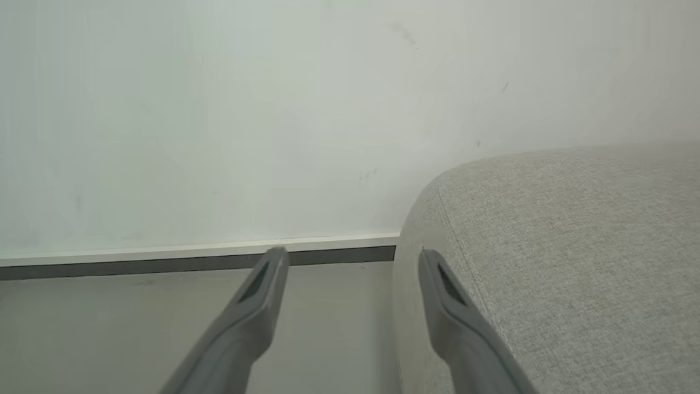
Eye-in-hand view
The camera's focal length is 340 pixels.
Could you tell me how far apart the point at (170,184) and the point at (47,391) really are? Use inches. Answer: 15.9
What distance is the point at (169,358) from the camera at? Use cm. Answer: 54.2
